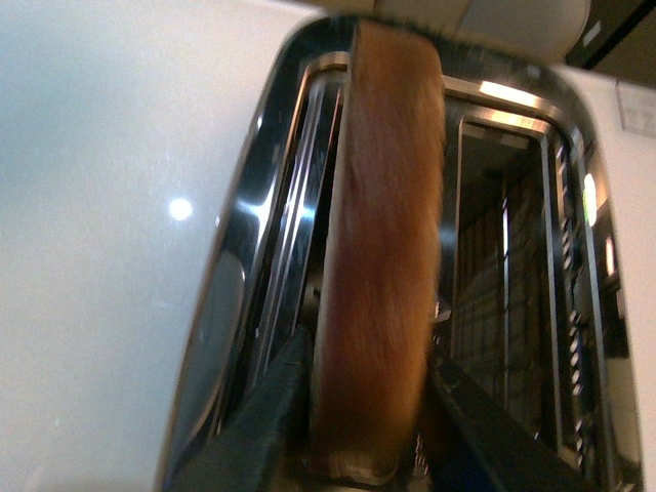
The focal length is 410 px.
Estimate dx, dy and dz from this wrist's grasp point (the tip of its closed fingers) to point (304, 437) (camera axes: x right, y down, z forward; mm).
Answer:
(-12, 14, -21)

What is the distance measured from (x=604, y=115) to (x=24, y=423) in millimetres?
574

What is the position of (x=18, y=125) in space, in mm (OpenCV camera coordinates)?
(-246, -100, 321)

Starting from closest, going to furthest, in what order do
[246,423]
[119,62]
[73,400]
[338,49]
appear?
[246,423] < [338,49] < [73,400] < [119,62]

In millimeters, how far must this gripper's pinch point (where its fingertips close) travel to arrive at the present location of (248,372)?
34

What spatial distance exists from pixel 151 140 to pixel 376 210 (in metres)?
0.314

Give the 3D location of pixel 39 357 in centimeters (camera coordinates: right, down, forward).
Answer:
(-19.3, 7.1, 27.1)

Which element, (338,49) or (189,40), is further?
(189,40)

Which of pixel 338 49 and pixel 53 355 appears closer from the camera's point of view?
pixel 338 49

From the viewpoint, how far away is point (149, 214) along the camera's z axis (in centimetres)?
31.5

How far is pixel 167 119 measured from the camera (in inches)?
13.55

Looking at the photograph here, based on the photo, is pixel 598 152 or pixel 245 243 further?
pixel 598 152

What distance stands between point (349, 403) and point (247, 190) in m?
0.079

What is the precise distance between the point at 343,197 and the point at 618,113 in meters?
0.491

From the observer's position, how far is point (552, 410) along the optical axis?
13.3 centimetres

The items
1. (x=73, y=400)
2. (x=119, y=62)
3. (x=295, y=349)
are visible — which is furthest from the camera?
(x=119, y=62)

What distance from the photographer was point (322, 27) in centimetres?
16.0

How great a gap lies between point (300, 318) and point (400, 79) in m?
0.070

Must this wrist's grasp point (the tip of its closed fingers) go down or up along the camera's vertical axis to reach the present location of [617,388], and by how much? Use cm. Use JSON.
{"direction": "down", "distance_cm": 2.2}

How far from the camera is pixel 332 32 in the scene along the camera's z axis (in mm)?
159

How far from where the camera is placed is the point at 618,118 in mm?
430

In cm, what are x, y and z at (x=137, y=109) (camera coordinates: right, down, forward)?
(-16.1, -12.0, 34.3)

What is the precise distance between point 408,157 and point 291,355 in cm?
4.6

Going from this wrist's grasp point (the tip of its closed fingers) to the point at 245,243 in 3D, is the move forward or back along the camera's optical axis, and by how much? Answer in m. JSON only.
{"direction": "forward", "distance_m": 0.023}

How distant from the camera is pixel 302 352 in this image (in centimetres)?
8.7

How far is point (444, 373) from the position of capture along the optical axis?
81 mm

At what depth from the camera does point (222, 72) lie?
1.209 feet
